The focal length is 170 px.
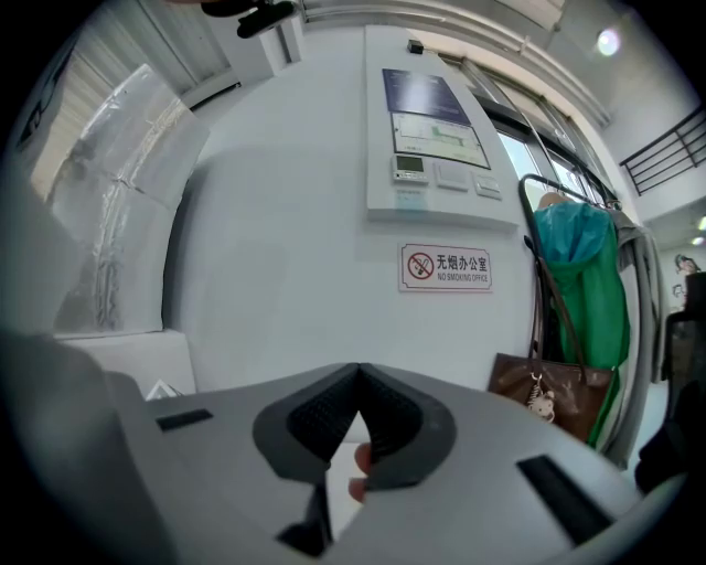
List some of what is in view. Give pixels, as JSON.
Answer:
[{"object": "green garment", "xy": [579, 276]}]

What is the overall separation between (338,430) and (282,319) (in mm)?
328

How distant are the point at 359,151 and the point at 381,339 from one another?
51.6 cm

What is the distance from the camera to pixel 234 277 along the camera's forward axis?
0.375m

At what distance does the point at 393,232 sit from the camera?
0.388 m

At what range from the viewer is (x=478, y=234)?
0.381m

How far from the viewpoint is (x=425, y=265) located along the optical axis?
0.374 m

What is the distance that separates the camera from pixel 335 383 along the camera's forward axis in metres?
0.080

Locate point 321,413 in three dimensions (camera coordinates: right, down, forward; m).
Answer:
(-0.017, 0.063, 0.066)

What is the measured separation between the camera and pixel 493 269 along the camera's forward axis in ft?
1.199

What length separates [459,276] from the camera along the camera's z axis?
0.368m

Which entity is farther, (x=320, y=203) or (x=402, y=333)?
(x=320, y=203)

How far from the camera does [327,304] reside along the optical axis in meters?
0.367

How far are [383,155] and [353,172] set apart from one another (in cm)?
9.3

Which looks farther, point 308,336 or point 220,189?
point 220,189

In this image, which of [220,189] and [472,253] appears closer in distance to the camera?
[472,253]

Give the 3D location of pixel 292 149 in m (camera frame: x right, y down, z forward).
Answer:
(-0.204, -0.414, 0.424)

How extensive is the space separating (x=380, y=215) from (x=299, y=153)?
1.092 ft
